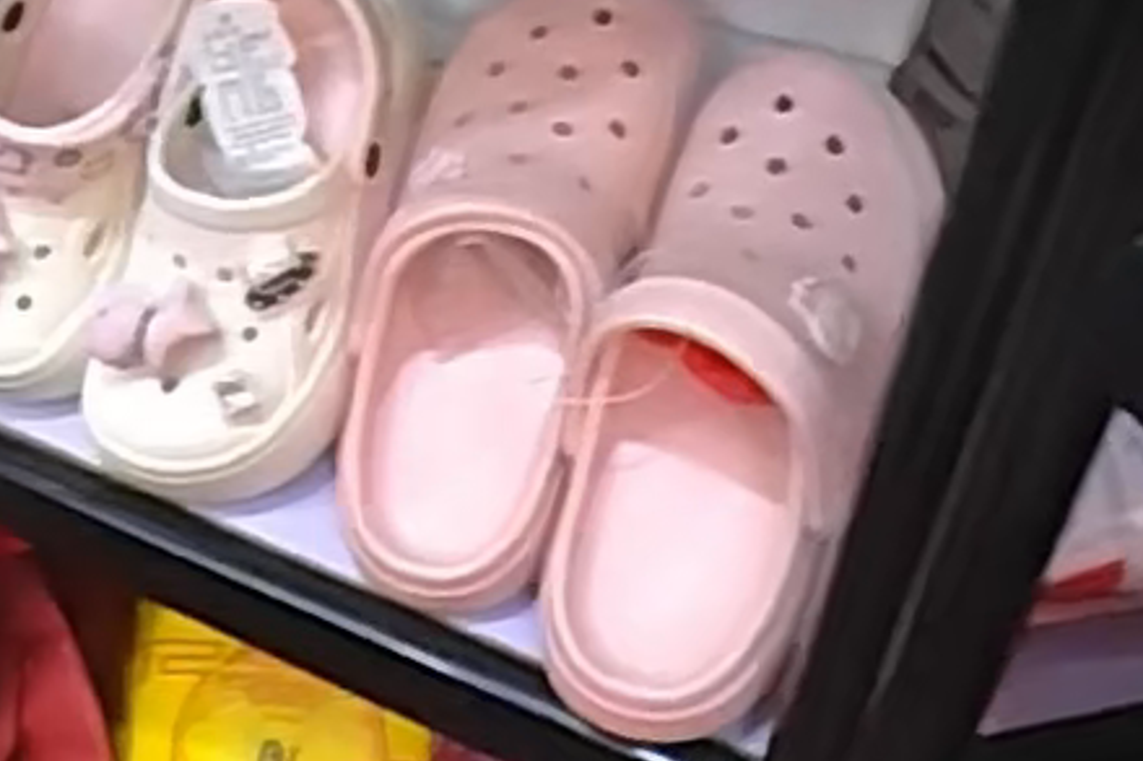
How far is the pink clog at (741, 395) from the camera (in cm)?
62.4
